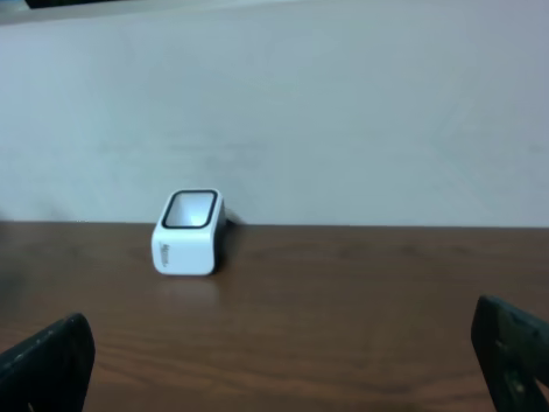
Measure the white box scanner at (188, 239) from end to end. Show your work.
Physical span ≈ 12.9 cm
Edge pixels: (188, 189), (188, 274)
Span in pixels = 274 − 189 = 85 px
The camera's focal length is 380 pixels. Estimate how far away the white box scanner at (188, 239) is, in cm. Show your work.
Distance = focal length × physical span ÷ span in pixels = 380 × 12.9 ÷ 85 = 57.7 cm
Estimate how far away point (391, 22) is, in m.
0.52
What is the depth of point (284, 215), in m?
0.66
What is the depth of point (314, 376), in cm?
35.8
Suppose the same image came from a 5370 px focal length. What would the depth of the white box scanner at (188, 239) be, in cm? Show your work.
Distance = focal length × physical span ÷ span in pixels = 5370 × 12.9 ÷ 85 = 815.0 cm
